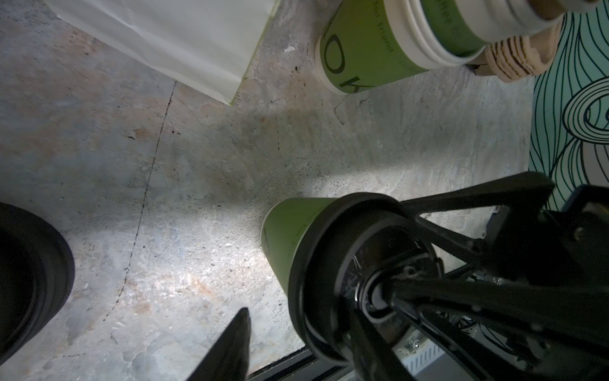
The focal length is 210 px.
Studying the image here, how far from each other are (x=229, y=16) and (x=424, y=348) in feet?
1.384

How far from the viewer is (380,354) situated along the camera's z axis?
0.067m

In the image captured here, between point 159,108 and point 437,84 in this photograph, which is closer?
point 159,108

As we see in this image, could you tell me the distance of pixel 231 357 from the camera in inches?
2.63

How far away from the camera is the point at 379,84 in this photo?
18.0 cm

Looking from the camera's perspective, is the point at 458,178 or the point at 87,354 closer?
the point at 87,354

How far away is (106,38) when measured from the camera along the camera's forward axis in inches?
5.12

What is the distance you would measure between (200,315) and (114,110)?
167 millimetres

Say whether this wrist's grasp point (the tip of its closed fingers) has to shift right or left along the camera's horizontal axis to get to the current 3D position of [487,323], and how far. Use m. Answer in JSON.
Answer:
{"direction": "right", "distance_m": 0.070}

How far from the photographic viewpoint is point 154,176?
0.165m

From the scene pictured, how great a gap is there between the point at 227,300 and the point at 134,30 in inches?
7.62

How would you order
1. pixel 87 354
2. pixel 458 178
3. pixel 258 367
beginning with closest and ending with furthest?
pixel 87 354
pixel 258 367
pixel 458 178

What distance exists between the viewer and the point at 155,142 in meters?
0.164

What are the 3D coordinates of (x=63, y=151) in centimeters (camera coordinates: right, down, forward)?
(-15.8, -2.7, 14.2)

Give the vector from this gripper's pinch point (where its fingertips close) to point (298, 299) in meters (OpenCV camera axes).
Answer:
(-0.001, -0.006, 0.001)

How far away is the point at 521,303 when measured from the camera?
7.5 cm

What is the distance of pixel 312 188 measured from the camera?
22.7cm

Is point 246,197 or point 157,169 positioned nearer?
point 157,169

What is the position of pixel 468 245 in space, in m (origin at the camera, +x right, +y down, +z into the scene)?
(0.120, 0.034, 0.151)

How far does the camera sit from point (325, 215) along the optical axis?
0.106m

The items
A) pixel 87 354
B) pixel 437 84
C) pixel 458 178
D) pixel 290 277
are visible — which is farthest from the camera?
pixel 458 178

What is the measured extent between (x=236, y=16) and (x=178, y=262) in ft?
0.561

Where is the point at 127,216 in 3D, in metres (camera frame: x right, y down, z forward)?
(-0.130, 0.015, 0.161)

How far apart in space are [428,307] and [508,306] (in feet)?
0.085

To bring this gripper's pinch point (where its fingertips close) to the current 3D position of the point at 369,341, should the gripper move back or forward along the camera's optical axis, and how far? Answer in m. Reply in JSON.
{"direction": "back", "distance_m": 0.022}

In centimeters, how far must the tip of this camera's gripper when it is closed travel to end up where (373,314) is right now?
3.4

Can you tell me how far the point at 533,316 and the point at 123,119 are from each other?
23.9 centimetres
